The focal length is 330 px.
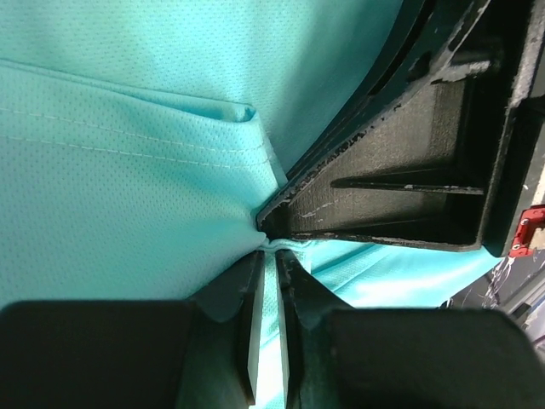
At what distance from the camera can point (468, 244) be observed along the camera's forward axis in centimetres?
11.4

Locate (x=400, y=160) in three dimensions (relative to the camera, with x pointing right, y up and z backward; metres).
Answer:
(0.042, 0.016, -0.109)

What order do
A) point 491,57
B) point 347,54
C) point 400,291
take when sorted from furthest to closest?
point 400,291, point 347,54, point 491,57

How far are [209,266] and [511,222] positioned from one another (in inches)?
3.97

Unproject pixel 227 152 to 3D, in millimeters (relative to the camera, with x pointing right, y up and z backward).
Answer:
(-16, 19, -114)

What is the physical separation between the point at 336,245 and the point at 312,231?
0.049 meters

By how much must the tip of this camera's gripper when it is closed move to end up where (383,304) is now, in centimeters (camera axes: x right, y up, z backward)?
(7.6, -4.6, -7.4)

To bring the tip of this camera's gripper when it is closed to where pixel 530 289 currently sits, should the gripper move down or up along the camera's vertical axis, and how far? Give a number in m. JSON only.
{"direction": "down", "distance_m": 0.101}

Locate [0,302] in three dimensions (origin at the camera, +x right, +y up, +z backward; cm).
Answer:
(-7.5, -2.6, -9.0)

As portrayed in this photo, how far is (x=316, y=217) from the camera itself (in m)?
0.123

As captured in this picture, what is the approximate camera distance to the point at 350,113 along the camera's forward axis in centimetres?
12.0

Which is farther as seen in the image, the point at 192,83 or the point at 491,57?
the point at 192,83

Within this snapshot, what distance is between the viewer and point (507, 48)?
82 millimetres

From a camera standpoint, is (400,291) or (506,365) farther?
(400,291)

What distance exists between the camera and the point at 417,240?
0.390ft

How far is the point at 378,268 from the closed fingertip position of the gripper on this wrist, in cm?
8.9

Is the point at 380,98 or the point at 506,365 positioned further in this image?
the point at 380,98

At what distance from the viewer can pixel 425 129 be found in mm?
103

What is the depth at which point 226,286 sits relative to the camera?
9.2 cm

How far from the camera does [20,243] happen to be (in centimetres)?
9.0

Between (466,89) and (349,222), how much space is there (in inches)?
2.23

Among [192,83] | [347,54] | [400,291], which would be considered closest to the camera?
[192,83]

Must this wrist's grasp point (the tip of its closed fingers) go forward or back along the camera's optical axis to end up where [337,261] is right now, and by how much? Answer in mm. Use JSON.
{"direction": "forward", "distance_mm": 36}

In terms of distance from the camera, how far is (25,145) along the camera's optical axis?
0.281 feet

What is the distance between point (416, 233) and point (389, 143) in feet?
0.119

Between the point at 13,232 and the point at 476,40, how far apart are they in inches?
5.17

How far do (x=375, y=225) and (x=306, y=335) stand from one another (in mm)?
86
